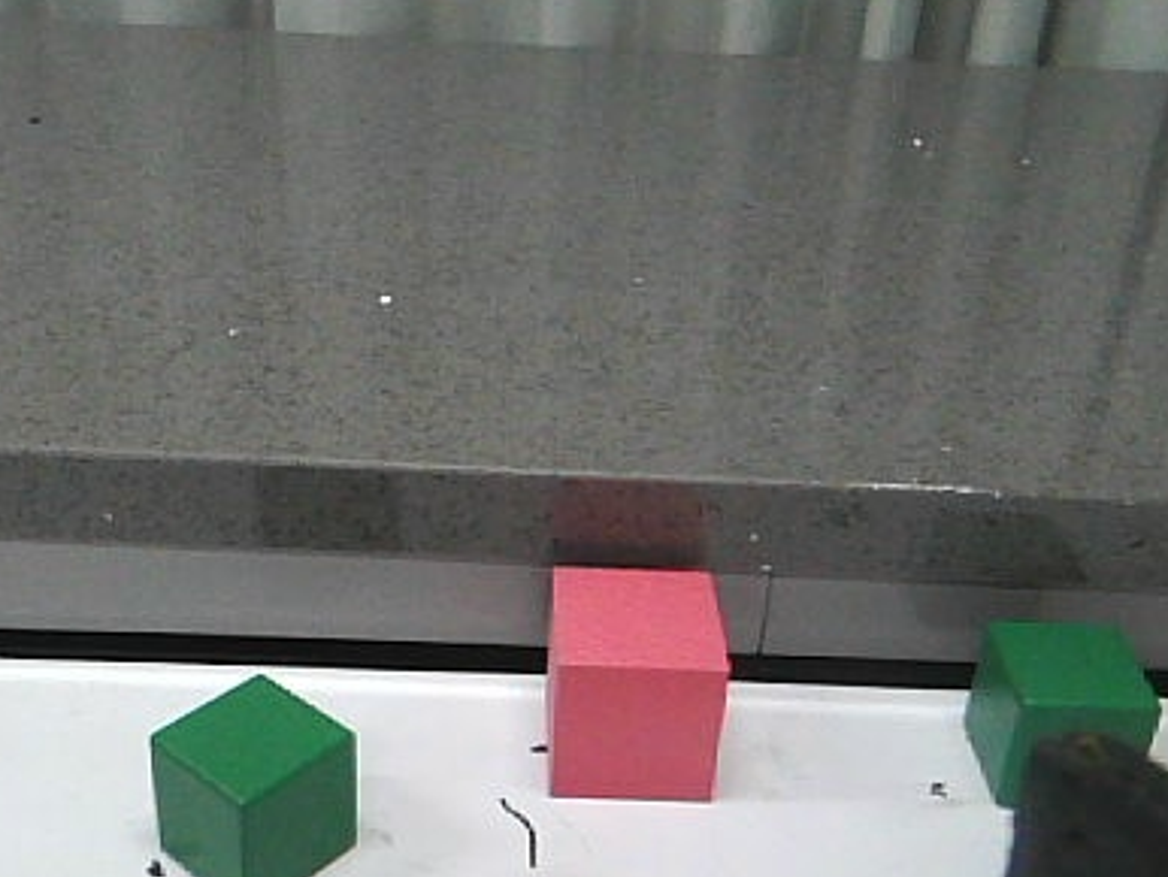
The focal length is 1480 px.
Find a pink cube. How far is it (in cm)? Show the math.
Location: (636, 660)
Endpoints: (635, 795), (640, 568)
Apparent span = √((640 − 635)² + (795 − 568)²) = 227 px
Real span ≈ 8.2 cm
Distance = focal length × real span / apparent span = 1480 × 8.2 / 227 = 53.5 cm
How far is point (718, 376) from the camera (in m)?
0.621
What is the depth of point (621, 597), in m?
0.539
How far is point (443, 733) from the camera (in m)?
0.562
